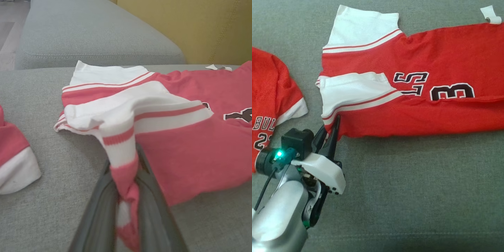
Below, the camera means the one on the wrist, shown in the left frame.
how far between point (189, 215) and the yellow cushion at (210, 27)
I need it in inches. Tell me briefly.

~24.3 inches

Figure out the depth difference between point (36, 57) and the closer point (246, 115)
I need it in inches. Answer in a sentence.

Point (36, 57) is farther by 8.6 inches.

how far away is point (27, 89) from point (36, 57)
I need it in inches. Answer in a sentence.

The distance is about 10.4 inches.

